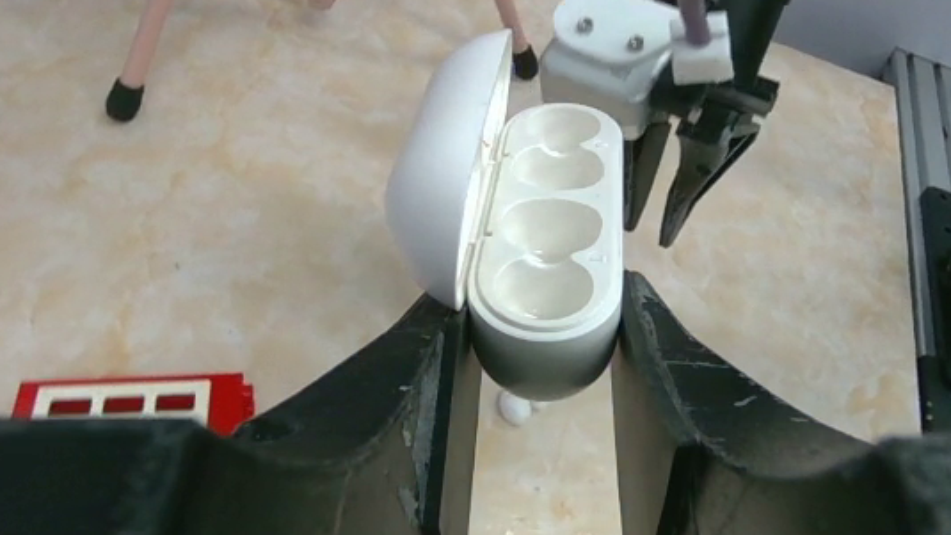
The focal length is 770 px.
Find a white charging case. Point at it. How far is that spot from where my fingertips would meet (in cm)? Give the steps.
Where the fingertips would meet: at (542, 290), depth ≈ 14.9 cm
White charging case: at (505, 189), depth ≈ 13.4 cm
Ahead = object depth − fingertip depth = 13.4 − 14.9 = -1.5 cm
Right of the fingertips ≈ -0.6 cm
Down from the fingertips ≈ -1.9 cm
Total distance = √(ahead² + right² + down²) = √((-1.5)² + (-0.6)² + (-1.9)²) = 2.5 cm
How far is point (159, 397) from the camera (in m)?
0.356
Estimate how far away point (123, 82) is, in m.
0.488
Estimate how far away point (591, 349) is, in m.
0.115
